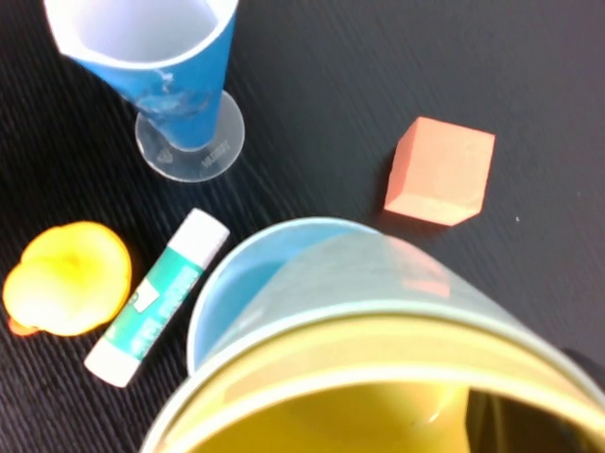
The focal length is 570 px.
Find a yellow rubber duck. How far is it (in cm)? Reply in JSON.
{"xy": [68, 287], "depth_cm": 23.1}
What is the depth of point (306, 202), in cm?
28.8
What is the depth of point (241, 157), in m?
0.288
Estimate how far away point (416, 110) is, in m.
0.300
